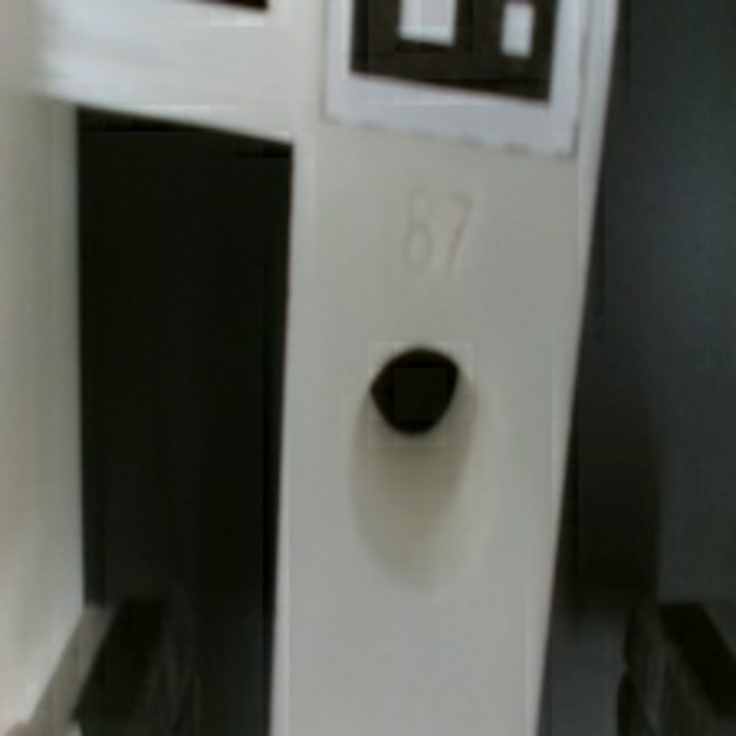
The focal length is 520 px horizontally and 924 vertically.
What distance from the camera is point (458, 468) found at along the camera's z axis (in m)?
0.071

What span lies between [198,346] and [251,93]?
0.109 ft

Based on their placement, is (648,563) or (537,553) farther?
(648,563)

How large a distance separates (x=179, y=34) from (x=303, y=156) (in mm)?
19

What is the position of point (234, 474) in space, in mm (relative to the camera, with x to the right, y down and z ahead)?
(-24, 11, 88)

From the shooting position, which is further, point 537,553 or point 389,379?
point 389,379

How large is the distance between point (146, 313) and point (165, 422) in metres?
0.011

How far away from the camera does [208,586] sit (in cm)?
9.1

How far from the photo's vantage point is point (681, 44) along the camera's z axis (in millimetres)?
78

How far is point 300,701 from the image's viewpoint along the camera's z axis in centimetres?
6.1

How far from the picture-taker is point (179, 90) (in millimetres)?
61

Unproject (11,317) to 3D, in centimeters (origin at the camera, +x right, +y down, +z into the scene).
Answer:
(-5.0, -0.3, 7.1)

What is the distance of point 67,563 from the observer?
8.9 centimetres

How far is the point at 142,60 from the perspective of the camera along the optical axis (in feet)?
0.200

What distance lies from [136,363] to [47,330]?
0.042 ft

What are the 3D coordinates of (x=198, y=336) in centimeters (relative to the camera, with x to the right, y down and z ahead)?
(-2.9, -0.2, 8.6)

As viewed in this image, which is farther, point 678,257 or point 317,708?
point 678,257

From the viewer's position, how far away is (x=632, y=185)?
81 mm

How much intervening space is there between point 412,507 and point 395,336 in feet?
0.063

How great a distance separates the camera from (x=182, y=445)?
0.289ft
